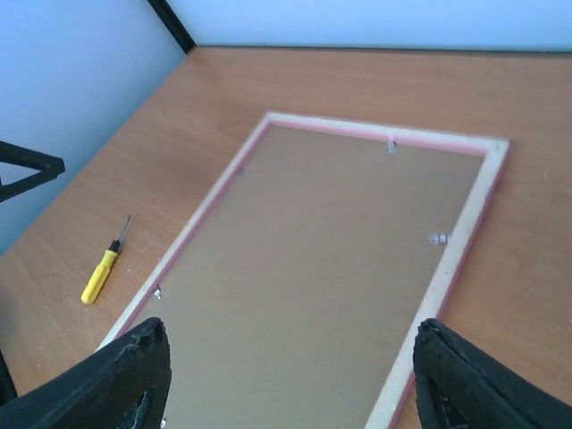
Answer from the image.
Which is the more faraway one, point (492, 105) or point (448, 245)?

point (492, 105)

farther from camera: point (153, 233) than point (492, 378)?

yes

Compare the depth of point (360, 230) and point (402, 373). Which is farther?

point (360, 230)

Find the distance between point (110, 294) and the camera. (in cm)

50.3 cm

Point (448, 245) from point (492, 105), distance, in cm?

19.3 cm

